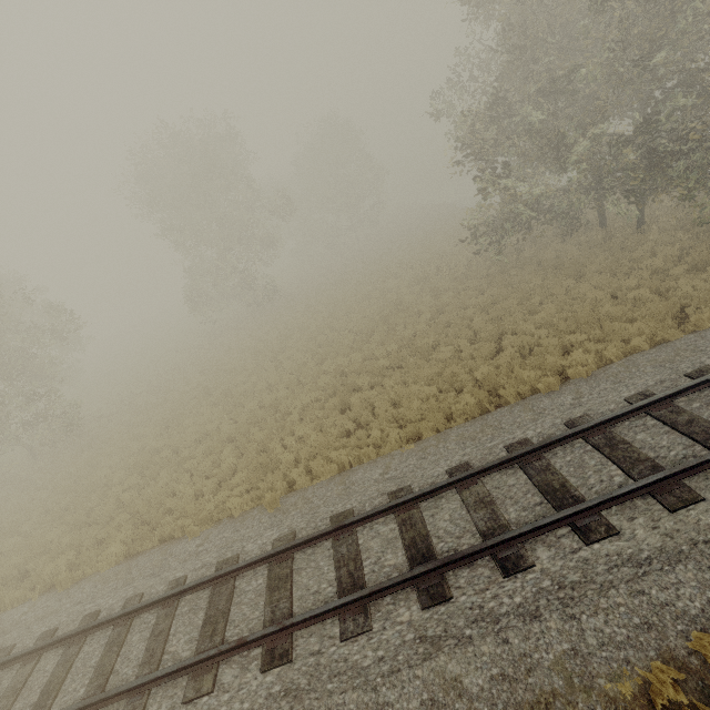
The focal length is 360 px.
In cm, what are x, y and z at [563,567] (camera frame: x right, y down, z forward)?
(318, 325, 543)

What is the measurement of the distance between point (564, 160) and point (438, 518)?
48.4ft

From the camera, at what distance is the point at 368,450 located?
32.3ft

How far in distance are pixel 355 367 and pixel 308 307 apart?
13.3 meters

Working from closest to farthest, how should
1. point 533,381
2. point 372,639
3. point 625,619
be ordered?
point 625,619 → point 372,639 → point 533,381

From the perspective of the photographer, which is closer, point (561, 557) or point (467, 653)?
point (467, 653)

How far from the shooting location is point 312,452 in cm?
1127

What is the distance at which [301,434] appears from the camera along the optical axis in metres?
12.2

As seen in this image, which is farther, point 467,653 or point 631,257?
point 631,257

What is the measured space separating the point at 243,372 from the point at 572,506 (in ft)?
56.1

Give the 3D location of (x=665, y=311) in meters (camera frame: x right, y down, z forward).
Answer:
(8.99, -1.27, 10.29)

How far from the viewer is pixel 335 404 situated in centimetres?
1283

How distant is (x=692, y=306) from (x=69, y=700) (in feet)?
57.3

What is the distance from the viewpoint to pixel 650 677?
423cm

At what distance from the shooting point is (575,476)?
21.8ft

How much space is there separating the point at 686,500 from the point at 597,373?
4110mm

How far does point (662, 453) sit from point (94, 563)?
47.0 ft

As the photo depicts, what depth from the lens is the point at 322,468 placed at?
383 inches

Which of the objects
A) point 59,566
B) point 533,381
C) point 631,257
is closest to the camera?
point 533,381

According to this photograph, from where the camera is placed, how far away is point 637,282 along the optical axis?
12656mm

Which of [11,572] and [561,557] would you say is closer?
[561,557]
